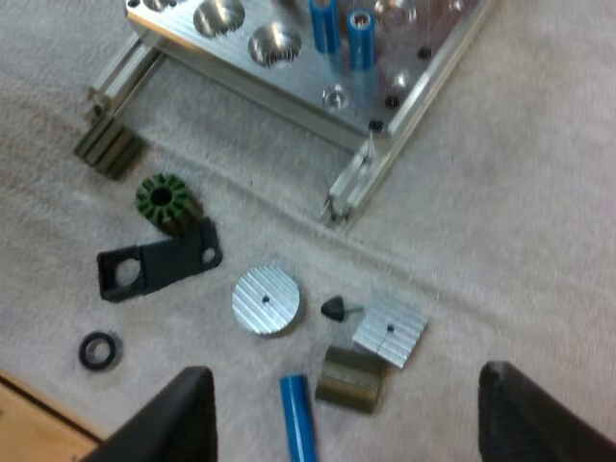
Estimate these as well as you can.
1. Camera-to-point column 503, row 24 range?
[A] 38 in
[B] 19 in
[B] 19 in
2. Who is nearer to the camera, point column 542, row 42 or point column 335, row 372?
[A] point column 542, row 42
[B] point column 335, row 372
[B] point column 335, row 372
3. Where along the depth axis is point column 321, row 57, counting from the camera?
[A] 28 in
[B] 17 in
[B] 17 in
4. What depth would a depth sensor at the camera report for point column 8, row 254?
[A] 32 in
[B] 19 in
[B] 19 in
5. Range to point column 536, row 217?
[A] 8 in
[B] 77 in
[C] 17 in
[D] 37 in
[C] 17 in
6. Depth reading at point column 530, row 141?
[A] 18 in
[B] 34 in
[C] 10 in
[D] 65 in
[A] 18 in
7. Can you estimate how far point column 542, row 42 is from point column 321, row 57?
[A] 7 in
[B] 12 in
[A] 7 in
